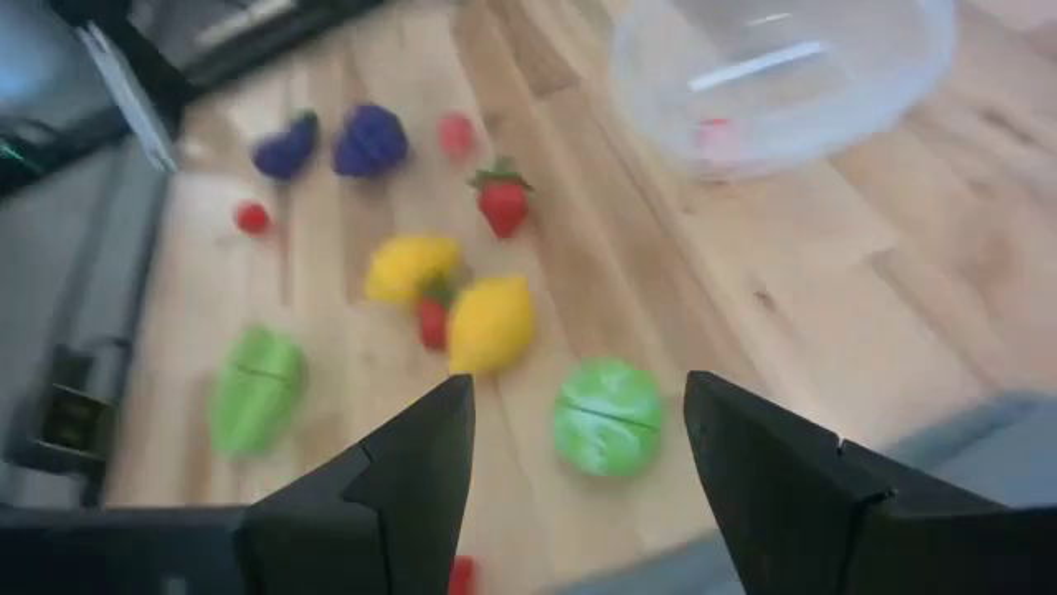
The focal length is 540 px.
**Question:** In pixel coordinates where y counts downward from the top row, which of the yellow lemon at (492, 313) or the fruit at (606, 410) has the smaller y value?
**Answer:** the yellow lemon

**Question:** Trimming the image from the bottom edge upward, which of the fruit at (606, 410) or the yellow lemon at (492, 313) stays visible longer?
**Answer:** the yellow lemon

